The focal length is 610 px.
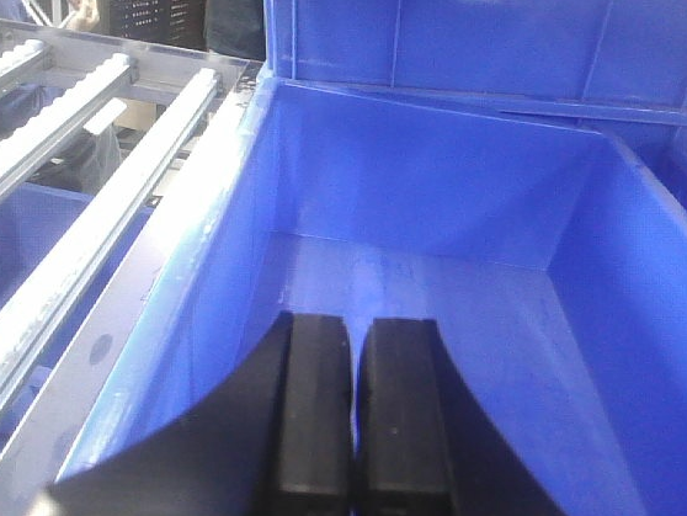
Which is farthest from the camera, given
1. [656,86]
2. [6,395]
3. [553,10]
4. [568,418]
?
[656,86]

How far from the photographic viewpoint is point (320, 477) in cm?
8.1

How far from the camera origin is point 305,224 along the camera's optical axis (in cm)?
65.1

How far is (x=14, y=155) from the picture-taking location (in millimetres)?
729

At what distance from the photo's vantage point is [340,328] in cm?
11.3

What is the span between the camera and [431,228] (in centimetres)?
64.9

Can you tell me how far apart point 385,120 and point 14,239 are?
2.453ft

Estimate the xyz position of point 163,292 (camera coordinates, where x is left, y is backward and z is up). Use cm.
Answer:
(8.9, -30.3, -1.7)

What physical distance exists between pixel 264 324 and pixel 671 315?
1.041 ft

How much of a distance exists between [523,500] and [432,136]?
547mm

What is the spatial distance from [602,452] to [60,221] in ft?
2.83

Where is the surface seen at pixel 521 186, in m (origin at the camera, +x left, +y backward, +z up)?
(-0.181, -0.620, 0.073)

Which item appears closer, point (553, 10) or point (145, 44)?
point (553, 10)

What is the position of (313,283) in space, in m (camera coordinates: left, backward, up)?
(0.029, -0.596, -0.025)

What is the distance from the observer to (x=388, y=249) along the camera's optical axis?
662mm

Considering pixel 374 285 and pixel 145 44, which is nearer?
pixel 374 285

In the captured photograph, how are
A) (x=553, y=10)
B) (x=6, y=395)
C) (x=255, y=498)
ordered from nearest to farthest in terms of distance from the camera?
1. (x=255, y=498)
2. (x=6, y=395)
3. (x=553, y=10)

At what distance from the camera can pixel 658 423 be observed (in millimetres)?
447

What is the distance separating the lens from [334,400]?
95mm

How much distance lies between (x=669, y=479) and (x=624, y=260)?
0.17 metres

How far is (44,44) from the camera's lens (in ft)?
3.37

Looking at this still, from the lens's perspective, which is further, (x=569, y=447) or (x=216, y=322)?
(x=569, y=447)

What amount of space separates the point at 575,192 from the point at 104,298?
454mm
